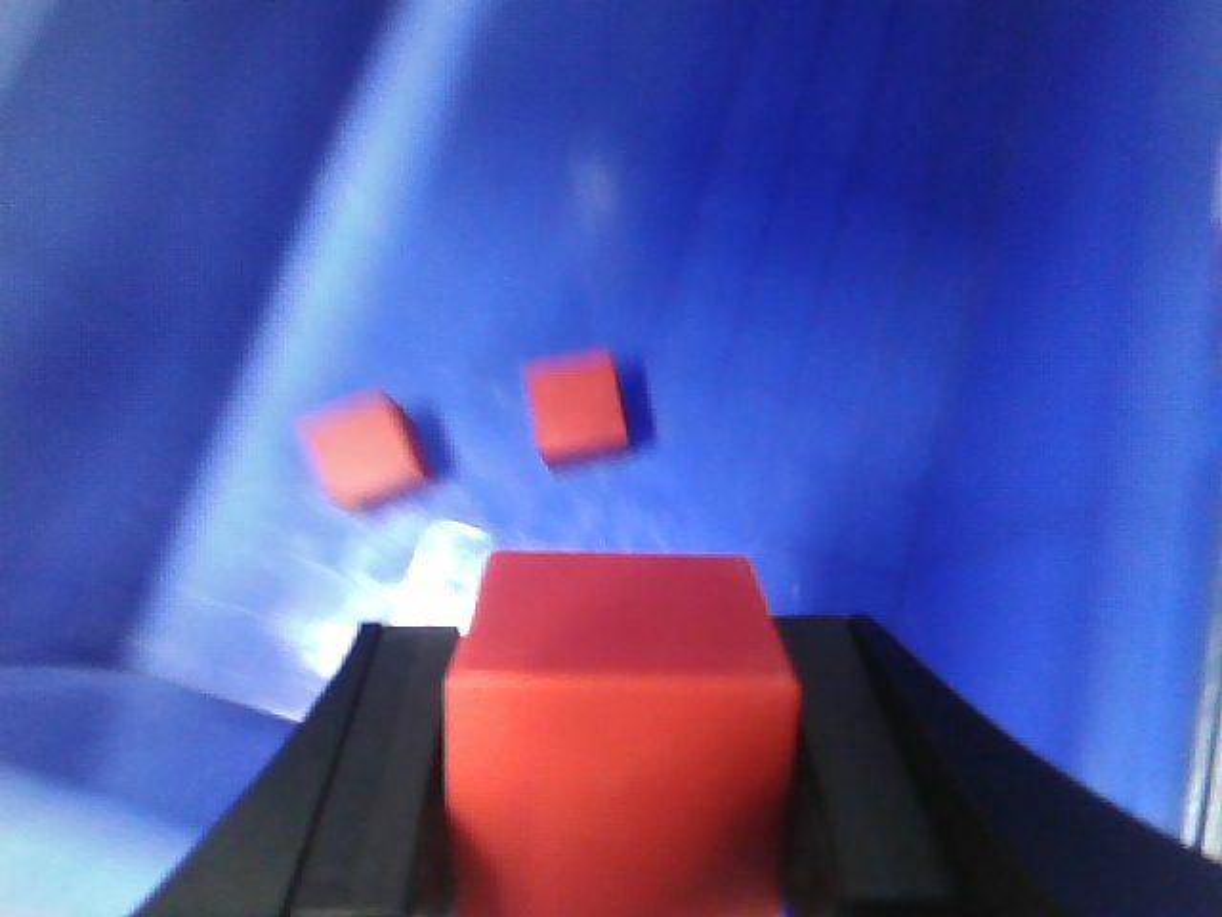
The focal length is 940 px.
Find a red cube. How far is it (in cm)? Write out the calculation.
Pixel: (621, 686)
Opposite edges: (445, 734), (797, 734)
Apparent span = 797 - 445 = 352 px
Actual span ≈ 3.3 cm
Depth = focal length · actual span / apparent span = 940 · 3.3 / 352 = 8.8 cm
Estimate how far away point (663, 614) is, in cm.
10.1
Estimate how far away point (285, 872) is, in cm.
7.3
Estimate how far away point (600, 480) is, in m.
0.372
